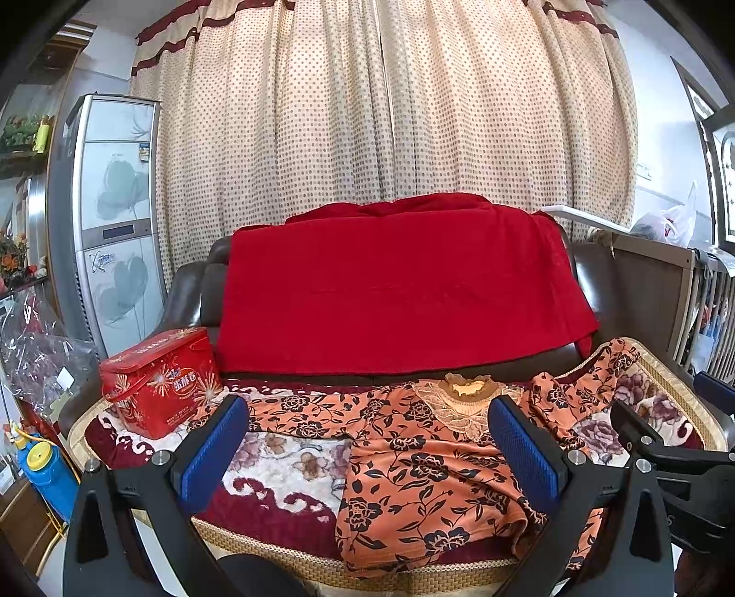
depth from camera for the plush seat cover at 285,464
46cm

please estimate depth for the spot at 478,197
95cm

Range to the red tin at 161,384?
52cm

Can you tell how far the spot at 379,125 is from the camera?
90cm

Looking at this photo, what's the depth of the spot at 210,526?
31cm

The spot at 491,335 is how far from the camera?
73cm

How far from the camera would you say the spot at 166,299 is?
120cm

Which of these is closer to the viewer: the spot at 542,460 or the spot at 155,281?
The spot at 542,460

